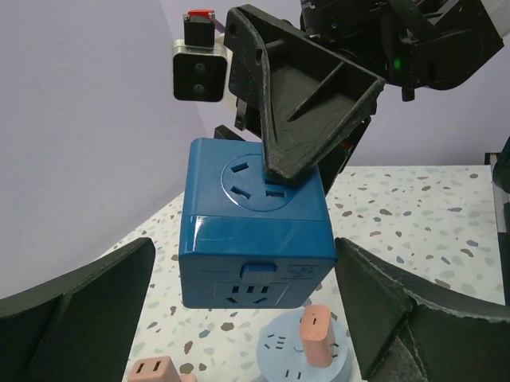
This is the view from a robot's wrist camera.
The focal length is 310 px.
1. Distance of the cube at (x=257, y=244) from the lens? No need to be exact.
11cm
